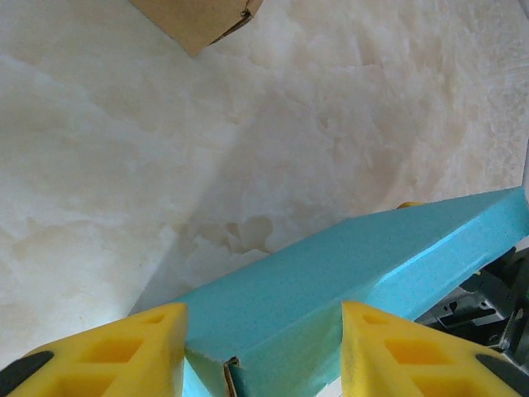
The gripper is lined up with the brown cardboard box at [195, 22] once it moves 1.3 inches left and 3.2 inches up.
In this image, the depth of the brown cardboard box at [195, 22] is roughly 6.5 inches.
The gap from the gripper tips to the thin blue paper box at [265, 334] is around 0.4 inches.
